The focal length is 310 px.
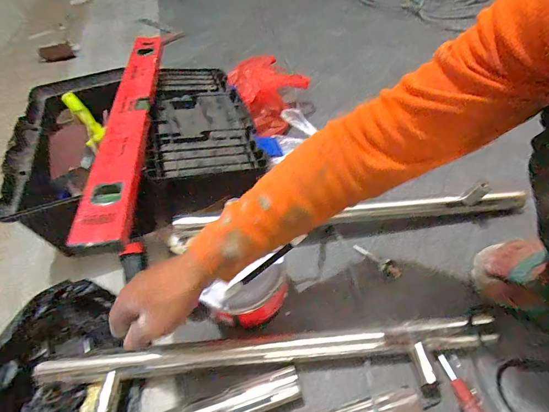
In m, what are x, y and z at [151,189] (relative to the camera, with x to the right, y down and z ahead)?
(-0.189, -0.026, 0.477)

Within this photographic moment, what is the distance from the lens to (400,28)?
120.2cm

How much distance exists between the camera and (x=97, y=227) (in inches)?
14.76

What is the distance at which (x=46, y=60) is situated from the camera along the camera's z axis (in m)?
1.155

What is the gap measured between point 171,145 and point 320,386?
0.443 meters

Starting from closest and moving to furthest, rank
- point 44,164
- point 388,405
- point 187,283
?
point 187,283 → point 388,405 → point 44,164

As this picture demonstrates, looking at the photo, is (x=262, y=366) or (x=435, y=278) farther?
(x=435, y=278)

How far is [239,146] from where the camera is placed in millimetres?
563

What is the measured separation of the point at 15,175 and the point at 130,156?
0.743 feet

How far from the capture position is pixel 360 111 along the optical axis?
0.317 m

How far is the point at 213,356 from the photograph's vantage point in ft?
1.336

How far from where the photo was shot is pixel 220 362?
1.324 ft

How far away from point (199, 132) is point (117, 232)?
11.26 inches

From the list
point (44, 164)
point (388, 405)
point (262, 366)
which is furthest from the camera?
point (44, 164)

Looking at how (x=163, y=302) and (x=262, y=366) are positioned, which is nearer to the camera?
(x=163, y=302)

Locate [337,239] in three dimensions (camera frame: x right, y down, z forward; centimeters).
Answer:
(10.8, 5.9, 53.4)

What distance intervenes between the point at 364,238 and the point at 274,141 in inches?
9.75

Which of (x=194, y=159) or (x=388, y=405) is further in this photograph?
(x=194, y=159)

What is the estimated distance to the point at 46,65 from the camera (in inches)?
47.02

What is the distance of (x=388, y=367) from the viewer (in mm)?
411

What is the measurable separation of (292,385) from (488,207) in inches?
17.33

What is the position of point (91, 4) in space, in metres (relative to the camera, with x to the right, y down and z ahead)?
(-0.860, -0.948, 1.451)

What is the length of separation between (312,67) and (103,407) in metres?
0.927
